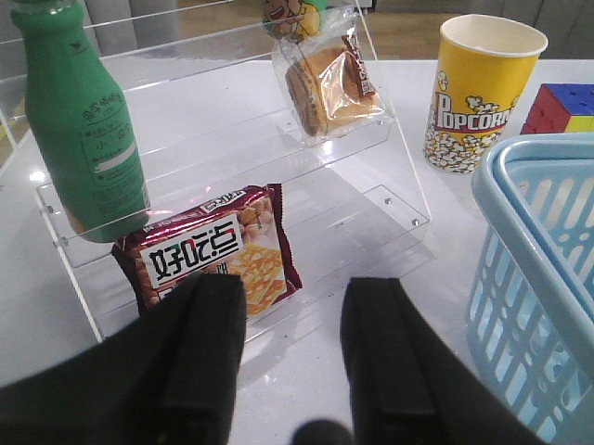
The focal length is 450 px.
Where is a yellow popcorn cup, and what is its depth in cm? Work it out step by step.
Position in the image: (487, 57)
Endpoints: (436, 72), (510, 110)
Size in pixels = √((510 − 436)² + (110 − 72)²) = 83 px
Actual size ≈ 10.0 cm
Depth = focal length × actual size / size in pixels = 450 × 10.0 / 83 = 54.2 cm
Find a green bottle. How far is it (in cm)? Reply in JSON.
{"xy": [75, 104], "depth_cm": 29.9}
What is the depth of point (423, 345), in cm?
8.8
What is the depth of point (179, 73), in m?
0.404
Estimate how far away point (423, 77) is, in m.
0.843
